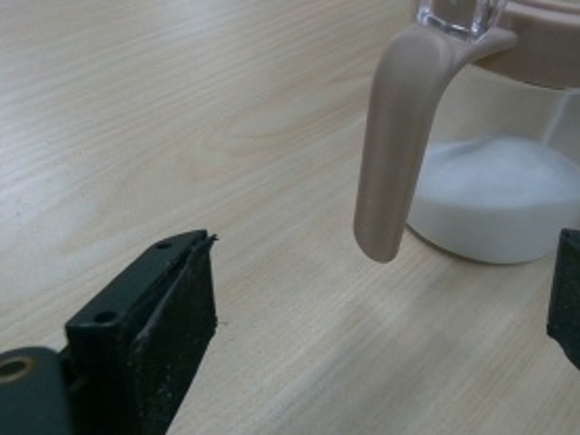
Operator: How far is point (300, 11) from where the picture was taken?
Robot: 12.5 in
Operator: Report the point-to-point distance between the handle seen at (392, 157) and point (459, 191).
Robot: 1.7 in
Operator: What's the straight distance from point (465, 354) over to point (315, 201)?
Robot: 3.3 in
